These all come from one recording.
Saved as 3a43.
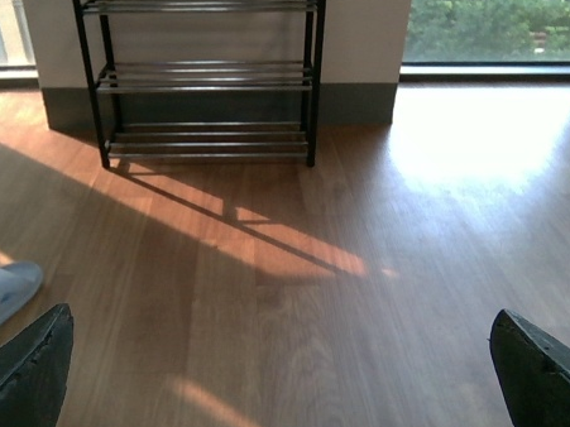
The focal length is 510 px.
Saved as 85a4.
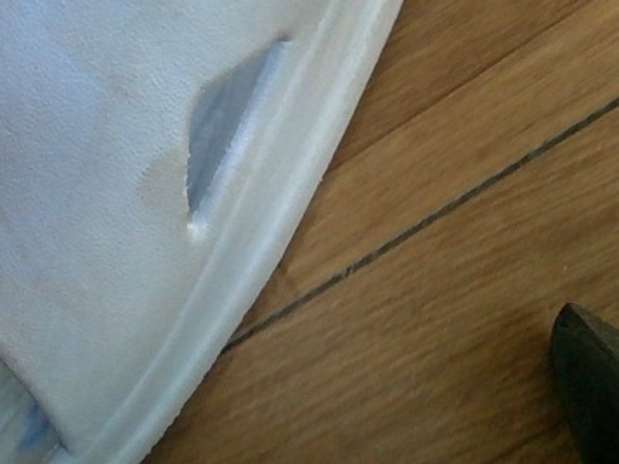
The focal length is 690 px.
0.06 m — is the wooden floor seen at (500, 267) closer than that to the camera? no
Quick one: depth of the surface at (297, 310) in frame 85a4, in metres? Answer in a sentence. Measured from the camera, the surface at (297, 310) in frame 85a4 is 0.12 m away.
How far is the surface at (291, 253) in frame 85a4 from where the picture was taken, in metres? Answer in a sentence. Judging by eye, the surface at (291, 253) in frame 85a4 is 0.13 m from the camera.
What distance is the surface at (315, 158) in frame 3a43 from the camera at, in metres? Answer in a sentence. The picture puts the surface at (315, 158) in frame 3a43 at a depth of 1.22 m.
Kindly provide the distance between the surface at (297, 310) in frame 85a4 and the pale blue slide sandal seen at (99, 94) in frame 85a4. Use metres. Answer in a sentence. The direct distance between the surface at (297, 310) in frame 85a4 and the pale blue slide sandal seen at (99, 94) in frame 85a4 works out to 0.05 m.
